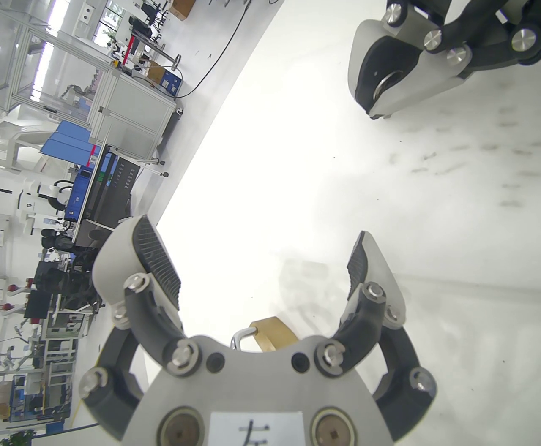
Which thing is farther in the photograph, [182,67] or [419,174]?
[182,67]

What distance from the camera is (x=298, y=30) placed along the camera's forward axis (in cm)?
24.4

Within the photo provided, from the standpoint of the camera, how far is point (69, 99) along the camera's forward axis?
7.180ft

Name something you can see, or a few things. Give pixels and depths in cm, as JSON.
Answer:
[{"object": "padlock", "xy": [270, 334], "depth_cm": 16.1}]

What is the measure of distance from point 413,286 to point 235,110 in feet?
1.021

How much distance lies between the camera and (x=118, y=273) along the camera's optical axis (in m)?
0.075

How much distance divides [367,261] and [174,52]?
5341mm

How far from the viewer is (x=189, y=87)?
271.8cm

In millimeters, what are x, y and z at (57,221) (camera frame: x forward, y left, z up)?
(3044, 3281, 21)

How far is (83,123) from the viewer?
7.512 feet

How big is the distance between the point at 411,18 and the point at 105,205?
10.332 feet

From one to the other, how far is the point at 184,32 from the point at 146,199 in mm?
3457

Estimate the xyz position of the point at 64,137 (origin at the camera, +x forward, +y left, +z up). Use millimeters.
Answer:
(5058, 5316, 2291)

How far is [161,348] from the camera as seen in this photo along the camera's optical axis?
60 mm

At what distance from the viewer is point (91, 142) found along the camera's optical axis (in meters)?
2.369

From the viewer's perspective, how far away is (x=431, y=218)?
124mm

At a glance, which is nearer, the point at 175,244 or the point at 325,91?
the point at 325,91

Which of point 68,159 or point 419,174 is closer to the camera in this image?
point 419,174
